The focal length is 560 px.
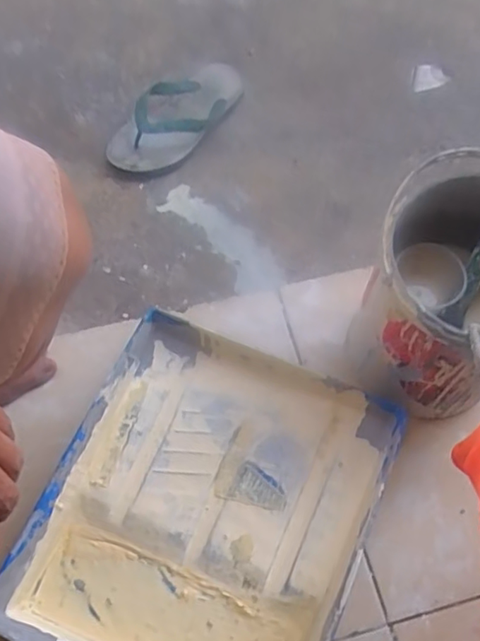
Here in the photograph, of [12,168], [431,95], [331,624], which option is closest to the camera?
[12,168]

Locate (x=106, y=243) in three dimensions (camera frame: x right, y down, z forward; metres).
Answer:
(-0.185, -0.100, 0.799)

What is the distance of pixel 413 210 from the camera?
59.8 centimetres

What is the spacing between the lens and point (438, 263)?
578 millimetres

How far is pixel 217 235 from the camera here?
804mm

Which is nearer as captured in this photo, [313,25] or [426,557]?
[426,557]

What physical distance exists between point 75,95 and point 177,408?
1.888 feet

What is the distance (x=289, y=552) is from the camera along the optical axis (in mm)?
504

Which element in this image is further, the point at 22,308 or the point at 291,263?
the point at 291,263

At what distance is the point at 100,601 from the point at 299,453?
24.3cm

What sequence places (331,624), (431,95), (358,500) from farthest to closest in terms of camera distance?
(431,95) > (358,500) > (331,624)

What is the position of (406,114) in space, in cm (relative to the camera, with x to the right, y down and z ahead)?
(25.0, -29.8, 89.0)

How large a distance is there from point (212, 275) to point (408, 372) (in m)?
0.33

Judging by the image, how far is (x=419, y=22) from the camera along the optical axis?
3.223 ft

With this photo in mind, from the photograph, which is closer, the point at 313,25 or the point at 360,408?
the point at 360,408

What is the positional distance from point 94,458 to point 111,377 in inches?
3.29

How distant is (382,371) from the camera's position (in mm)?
574

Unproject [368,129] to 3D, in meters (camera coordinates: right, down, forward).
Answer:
(0.192, -0.276, 0.886)

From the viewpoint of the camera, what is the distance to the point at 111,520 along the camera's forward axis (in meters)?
0.53

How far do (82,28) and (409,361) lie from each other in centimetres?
79.0

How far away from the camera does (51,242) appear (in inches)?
11.71

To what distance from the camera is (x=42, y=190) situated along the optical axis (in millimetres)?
298

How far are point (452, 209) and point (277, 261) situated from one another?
266 mm
